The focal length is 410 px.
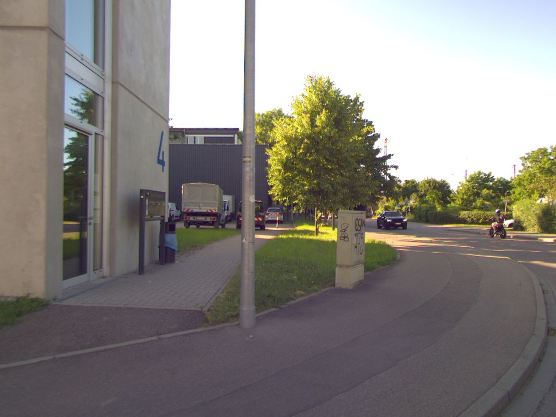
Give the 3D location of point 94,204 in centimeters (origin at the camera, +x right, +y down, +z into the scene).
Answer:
(-335, -7, 756)

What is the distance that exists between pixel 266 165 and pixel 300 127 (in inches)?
98.5

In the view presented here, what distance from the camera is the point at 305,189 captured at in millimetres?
18546

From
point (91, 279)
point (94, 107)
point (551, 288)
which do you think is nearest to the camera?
point (91, 279)

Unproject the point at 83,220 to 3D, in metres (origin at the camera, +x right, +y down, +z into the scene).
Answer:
(-3.28, 0.20, 7.00)

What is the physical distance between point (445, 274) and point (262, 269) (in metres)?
4.26

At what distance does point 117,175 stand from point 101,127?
2.82ft

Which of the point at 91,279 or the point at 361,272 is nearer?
the point at 91,279

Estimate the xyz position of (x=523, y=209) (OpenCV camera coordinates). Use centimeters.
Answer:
(1896, 3, 3180)

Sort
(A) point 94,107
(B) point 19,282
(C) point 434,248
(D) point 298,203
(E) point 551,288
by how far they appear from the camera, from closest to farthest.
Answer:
(B) point 19,282
(A) point 94,107
(E) point 551,288
(C) point 434,248
(D) point 298,203

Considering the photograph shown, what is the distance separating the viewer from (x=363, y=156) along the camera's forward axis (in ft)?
73.9

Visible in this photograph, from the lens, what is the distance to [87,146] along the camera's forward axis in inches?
274

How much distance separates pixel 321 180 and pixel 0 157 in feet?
46.0

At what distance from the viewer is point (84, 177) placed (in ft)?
22.8

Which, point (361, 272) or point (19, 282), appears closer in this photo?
point (19, 282)

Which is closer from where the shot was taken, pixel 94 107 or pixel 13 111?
pixel 13 111

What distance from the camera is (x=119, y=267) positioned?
25.5 feet

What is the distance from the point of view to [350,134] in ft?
64.2

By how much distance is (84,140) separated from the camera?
830cm

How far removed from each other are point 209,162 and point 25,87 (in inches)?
1519

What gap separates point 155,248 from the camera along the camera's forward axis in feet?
32.6

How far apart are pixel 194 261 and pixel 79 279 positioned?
3.34 m

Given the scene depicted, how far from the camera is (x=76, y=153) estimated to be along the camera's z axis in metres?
6.78
